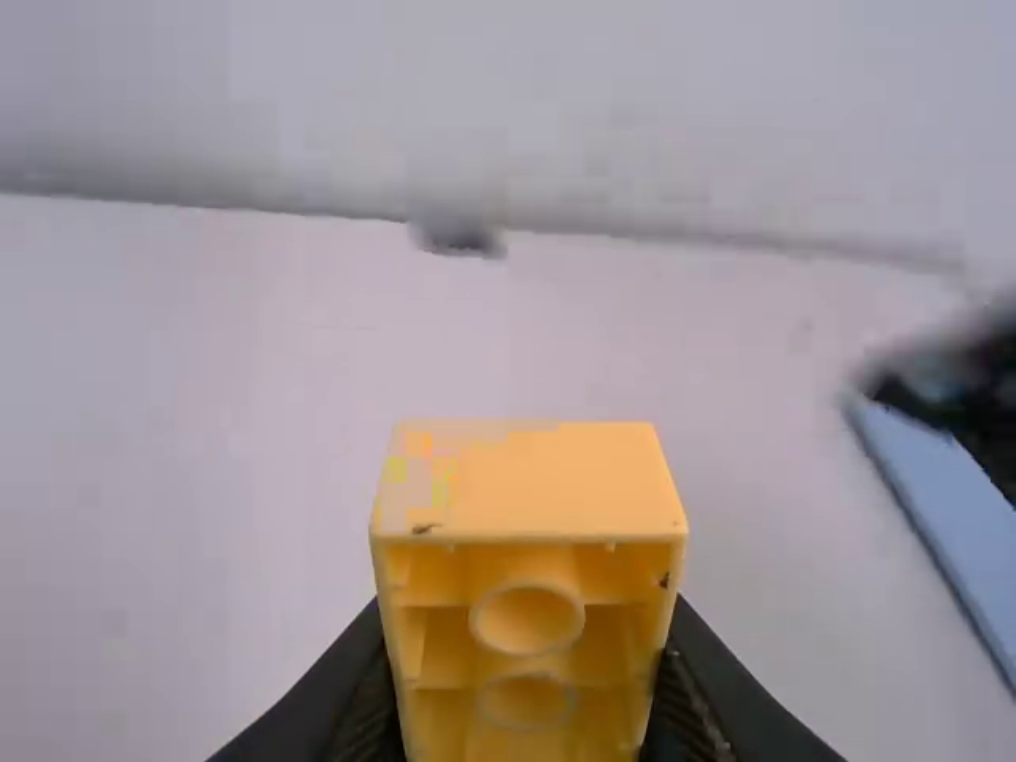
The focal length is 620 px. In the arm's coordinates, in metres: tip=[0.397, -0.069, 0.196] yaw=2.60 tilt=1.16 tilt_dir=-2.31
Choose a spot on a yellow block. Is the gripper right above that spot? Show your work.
Yellow block: pixel (540, 494)
Spot straight below the gripper: (524, 612)
Offset right in the image ≈ -0.012 m (as if seen from straight overhead; perspective puts the point's pixel right of the landing spot)
Offset up in the image ≈ 0.002 m
Image right, in the arm's axes = (cos(yaw), sin(yaw)) = (cos(2.60), sin(2.60)) = (-0.857, 0.516)
Image up, in the arm's axes = (-sin(yaw), cos(yaw)) = (-0.516, -0.857)
Move = offset right * image right + offset up * image up = -0.012 * (-0.857, 0.516) + 0.002 * (-0.516, -0.857) = (0.009, -0.008) m
Target = tip + move = (0.397, -0.069) + (0.009, -0.008) = (0.406, -0.077) m
Distance to move = sqrt(0.009^2 + (-0.008)^2) = 0.012 m
Lined up (within 0.02 m)? 0.012 < 0.02, so yes
